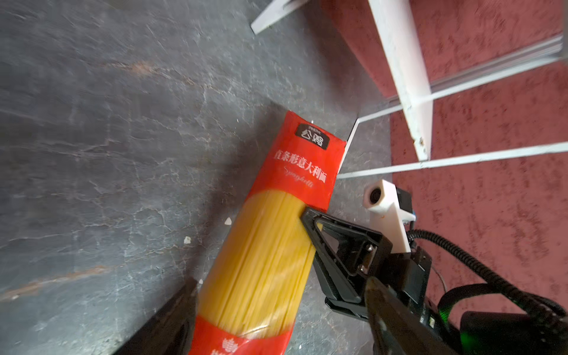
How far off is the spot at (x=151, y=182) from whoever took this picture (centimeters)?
18.7 cm
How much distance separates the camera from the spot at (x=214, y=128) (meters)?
0.238 m
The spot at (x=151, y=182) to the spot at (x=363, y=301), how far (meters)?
0.210 m
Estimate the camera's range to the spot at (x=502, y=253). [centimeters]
51.3 cm
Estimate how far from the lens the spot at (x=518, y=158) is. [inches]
20.9 in
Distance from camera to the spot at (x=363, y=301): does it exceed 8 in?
No
